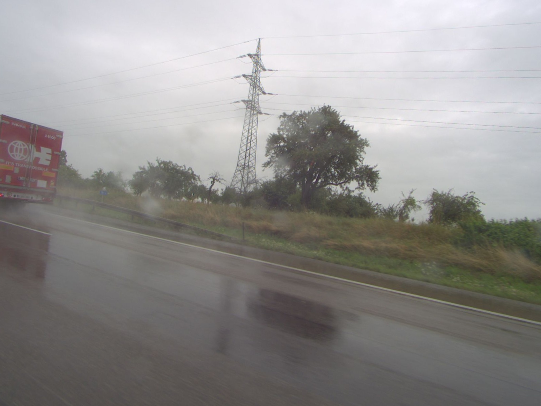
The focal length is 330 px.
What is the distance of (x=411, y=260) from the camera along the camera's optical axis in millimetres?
14907

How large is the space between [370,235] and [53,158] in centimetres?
1558

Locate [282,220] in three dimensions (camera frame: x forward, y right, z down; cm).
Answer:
(1969, 70, 101)

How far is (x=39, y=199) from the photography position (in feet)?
47.4

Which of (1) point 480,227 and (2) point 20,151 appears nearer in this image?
(2) point 20,151

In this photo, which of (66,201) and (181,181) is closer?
(66,201)

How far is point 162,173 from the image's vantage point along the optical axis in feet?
136

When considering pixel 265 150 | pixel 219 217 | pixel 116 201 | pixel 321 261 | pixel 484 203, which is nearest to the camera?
pixel 321 261

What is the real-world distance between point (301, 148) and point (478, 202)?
33.7 metres

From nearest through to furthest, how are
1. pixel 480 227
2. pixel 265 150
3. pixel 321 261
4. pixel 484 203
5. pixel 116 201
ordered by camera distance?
1. pixel 321 261
2. pixel 480 227
3. pixel 116 201
4. pixel 265 150
5. pixel 484 203

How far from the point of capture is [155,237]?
13127mm

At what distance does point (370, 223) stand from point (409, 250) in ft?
10.6

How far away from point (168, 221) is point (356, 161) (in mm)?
21771

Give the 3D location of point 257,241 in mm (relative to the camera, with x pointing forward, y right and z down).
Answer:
(15782, -630, 1767)

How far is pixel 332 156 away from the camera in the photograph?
37.0 m

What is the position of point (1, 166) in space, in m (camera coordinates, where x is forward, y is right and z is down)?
(13.15, -10.93, -1.42)

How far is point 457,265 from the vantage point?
1422 cm

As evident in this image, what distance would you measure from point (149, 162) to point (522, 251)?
125 feet

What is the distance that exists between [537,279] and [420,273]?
399 centimetres

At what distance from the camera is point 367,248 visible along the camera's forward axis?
15933 millimetres

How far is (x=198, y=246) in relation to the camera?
472 inches

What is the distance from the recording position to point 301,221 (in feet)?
63.3

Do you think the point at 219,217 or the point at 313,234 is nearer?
the point at 313,234
